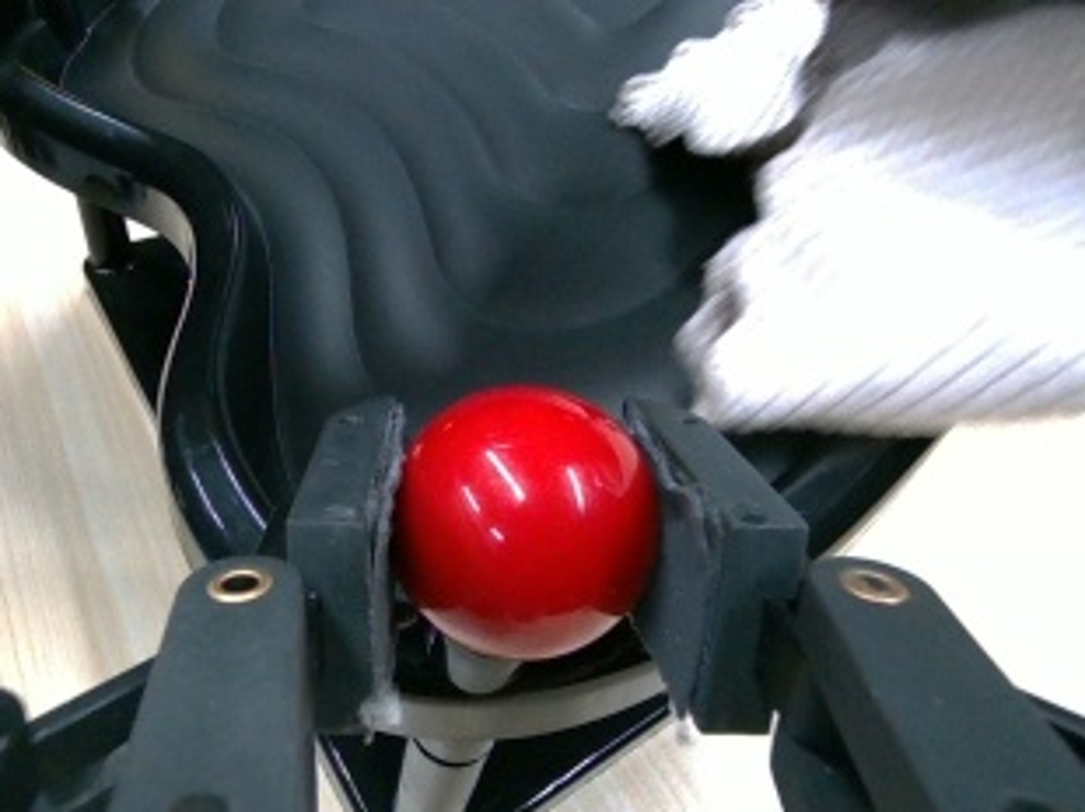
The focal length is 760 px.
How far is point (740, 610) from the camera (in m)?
0.071
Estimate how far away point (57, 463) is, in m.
0.261
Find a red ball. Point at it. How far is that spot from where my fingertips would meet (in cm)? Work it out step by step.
Where the fingertips would meet: pixel (503, 464), depth ≈ 11.2 cm
Red ball: pixel (523, 516), depth ≈ 7.9 cm
Ahead = object depth − fingertip depth = 7.9 − 11.2 = -3.3 cm
Right of the fingertips ≈ -0.1 cm
Down from the fingertips ≈ 0.3 cm
Total distance = √(ahead² + right² + down²) = √((-3.3)² + (-0.1)² + 0.3²) = 3.3 cm
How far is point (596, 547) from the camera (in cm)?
8.0
